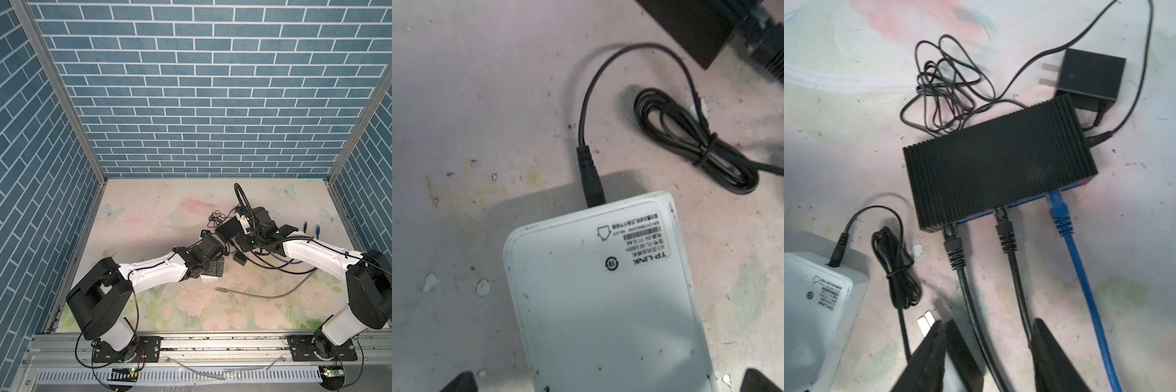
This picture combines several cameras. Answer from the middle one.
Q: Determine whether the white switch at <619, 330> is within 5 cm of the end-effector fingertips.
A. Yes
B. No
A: A. Yes
